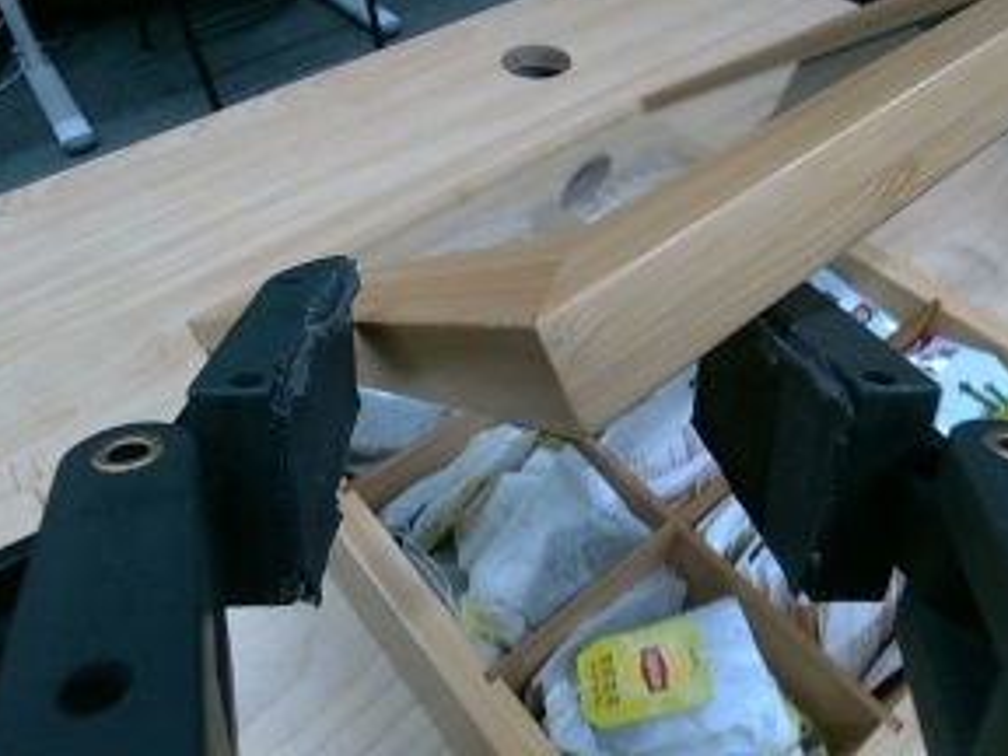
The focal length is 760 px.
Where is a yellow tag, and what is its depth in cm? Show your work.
Pixel: (642, 670)
Edges: (582, 689), (701, 659)
Span in pixels = sqrt((701 - 582)^2 + (689 - 659)^2) = 123 px
Real span: about 3.1 cm
Distance = focal length * real span / span in pixels = 760 * 3.1 / 123 = 19.2 cm
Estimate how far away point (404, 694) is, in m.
0.258
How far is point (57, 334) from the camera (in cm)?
37.2
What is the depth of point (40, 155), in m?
1.634
